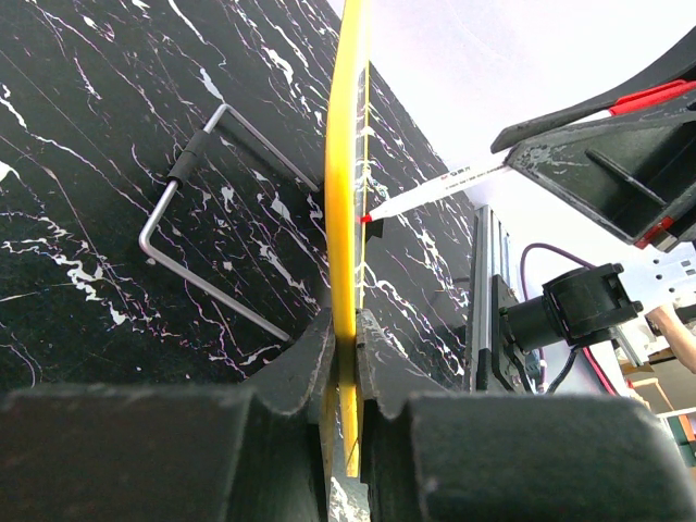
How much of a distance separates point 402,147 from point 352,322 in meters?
0.513

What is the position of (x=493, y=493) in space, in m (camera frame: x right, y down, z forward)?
(0.011, 0.017, 0.031)

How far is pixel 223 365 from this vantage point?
0.226 meters

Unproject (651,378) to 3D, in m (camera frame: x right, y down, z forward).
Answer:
(2.504, 0.945, 3.471)

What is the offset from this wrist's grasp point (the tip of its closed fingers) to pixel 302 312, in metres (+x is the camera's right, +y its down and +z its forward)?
(-0.030, 0.014, 0.143)

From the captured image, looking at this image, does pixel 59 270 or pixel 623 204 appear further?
pixel 623 204

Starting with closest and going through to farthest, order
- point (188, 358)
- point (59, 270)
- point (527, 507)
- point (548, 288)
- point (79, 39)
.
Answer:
point (527, 507) < point (59, 270) < point (188, 358) < point (79, 39) < point (548, 288)

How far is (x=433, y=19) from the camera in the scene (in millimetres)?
637

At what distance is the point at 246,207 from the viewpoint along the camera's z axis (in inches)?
11.57

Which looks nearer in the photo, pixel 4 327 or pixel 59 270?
pixel 4 327

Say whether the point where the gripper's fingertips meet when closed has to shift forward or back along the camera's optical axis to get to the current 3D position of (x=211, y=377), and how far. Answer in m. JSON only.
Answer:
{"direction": "forward", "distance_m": 0.069}

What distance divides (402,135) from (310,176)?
0.281m

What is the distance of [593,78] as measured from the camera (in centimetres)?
63.5

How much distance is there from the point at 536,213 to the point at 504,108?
216 millimetres

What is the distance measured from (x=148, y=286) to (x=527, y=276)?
0.779 m

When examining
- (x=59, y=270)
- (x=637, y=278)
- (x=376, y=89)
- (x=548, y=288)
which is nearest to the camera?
(x=59, y=270)

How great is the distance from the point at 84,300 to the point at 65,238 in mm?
31

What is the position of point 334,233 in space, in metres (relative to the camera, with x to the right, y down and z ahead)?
(-0.003, -0.007, 0.093)

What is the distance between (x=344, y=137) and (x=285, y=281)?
21.3 centimetres

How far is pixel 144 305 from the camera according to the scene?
208mm

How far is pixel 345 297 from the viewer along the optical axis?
0.106 metres

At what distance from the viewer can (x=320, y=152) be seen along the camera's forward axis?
40.5cm

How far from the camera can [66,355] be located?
0.567 ft

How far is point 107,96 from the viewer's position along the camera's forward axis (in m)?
0.244

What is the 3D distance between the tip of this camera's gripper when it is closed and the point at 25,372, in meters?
0.124

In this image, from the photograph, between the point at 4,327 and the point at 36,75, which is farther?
the point at 36,75

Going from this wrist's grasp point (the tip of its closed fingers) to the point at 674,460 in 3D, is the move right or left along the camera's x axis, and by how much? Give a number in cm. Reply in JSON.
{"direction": "right", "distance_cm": 2.6}
